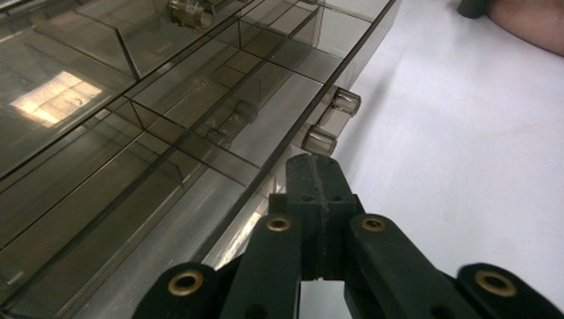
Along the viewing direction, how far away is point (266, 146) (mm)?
Approximately 169 millimetres.

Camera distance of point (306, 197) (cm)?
Somewhere near 8.0 centimetres.

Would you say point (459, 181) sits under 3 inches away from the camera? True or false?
false

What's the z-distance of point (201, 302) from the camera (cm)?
I'd say 5.1 centimetres.

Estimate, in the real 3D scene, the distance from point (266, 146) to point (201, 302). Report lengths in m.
Somewhere around 0.123 metres.

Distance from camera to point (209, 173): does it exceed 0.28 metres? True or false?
false

